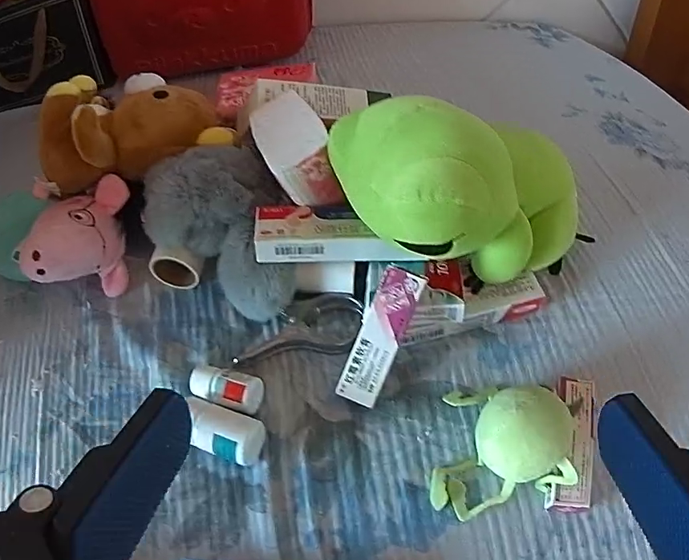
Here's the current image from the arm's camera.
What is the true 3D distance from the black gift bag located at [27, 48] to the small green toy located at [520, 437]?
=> Roughly 79.1 centimeters.
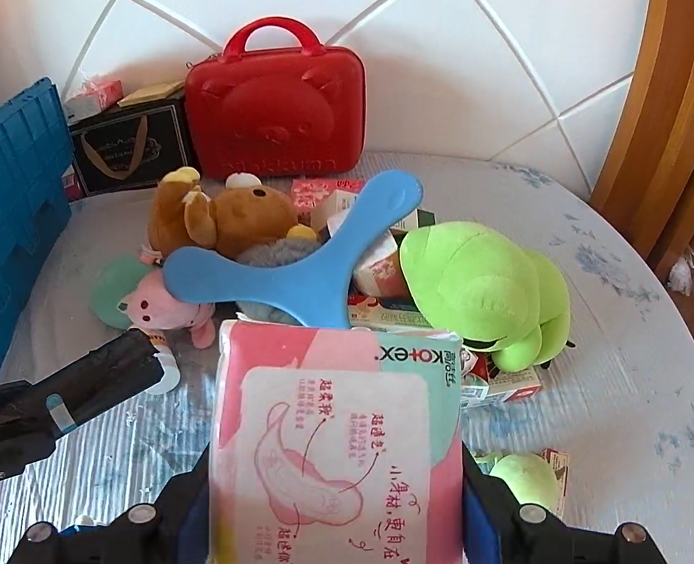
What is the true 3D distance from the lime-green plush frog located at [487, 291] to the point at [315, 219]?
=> Roughly 24.1 centimeters.
